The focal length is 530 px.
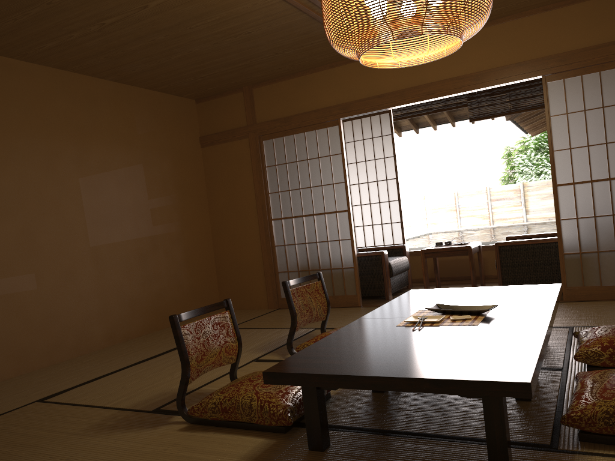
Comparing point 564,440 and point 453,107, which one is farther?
point 453,107

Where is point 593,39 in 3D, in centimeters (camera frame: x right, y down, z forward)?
(232, -163, 432)

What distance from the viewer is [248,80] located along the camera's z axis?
5687 millimetres

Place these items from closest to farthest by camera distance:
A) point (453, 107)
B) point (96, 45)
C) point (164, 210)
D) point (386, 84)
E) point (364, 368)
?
point (364, 368) → point (96, 45) → point (386, 84) → point (164, 210) → point (453, 107)

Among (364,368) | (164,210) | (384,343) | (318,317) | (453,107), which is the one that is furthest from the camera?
(453,107)

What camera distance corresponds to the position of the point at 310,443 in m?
2.17

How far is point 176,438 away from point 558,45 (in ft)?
13.8

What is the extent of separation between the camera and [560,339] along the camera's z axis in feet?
11.2

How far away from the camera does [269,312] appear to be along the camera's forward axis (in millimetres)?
5782

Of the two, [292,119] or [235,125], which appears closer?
[292,119]

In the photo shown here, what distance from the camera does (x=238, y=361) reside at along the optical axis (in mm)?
3040

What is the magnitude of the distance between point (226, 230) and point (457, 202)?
25.7ft

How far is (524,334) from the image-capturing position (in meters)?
2.24

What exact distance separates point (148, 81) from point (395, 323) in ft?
12.7

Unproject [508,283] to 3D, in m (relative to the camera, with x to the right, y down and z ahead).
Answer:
(1.94, 0.40, 5.12)

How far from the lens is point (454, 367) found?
1.89 m

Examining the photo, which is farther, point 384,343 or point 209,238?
point 209,238

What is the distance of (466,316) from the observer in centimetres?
269

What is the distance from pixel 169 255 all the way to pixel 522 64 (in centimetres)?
386

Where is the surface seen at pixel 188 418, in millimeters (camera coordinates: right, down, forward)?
(-587, 879, 2636)

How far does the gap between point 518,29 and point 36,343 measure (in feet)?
15.7

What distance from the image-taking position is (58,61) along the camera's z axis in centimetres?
446

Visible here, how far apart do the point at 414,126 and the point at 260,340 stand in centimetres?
509
